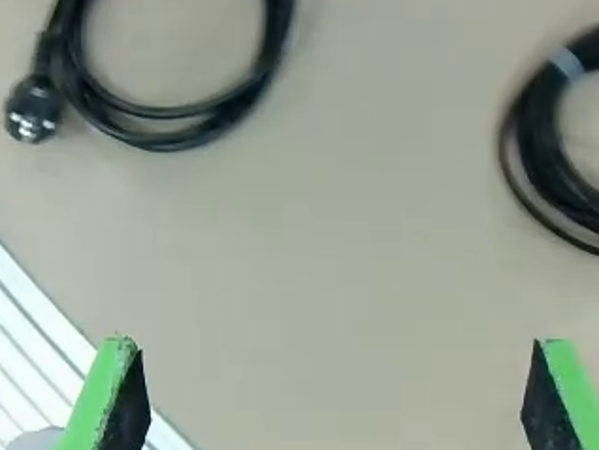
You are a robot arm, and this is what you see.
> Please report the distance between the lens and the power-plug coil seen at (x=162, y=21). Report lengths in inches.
Somewhere near 15.6 in.
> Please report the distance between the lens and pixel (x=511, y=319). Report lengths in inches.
Somewhere near 14.5 in.
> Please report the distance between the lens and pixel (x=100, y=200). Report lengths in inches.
Somewhere near 16.0 in.
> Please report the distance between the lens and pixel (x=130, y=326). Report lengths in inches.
Somewhere near 16.0 in.
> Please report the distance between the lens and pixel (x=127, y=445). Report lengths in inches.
Somewhere near 4.9 in.
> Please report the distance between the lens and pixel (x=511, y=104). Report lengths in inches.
Somewhere near 14.3 in.
